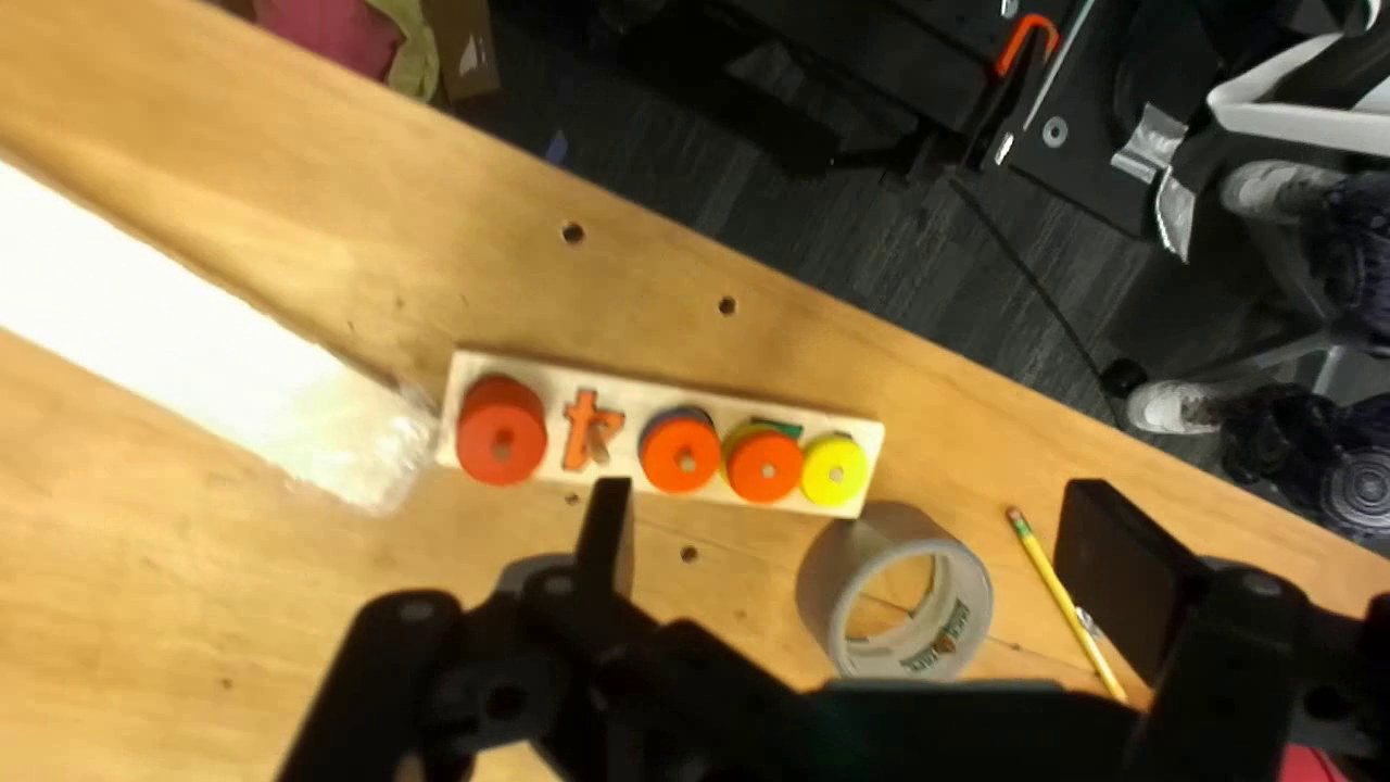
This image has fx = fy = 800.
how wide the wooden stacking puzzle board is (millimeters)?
Maybe 51mm.

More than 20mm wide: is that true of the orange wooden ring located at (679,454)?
yes

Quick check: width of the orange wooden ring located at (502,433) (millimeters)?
Around 34mm across.

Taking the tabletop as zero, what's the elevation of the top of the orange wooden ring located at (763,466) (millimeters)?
Its top is 34mm up.

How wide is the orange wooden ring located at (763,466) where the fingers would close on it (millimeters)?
That'd be about 36mm.

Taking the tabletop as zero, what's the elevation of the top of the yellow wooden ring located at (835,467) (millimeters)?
Its top is 22mm up.

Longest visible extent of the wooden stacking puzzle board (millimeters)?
I'd put the wooden stacking puzzle board at 207mm.

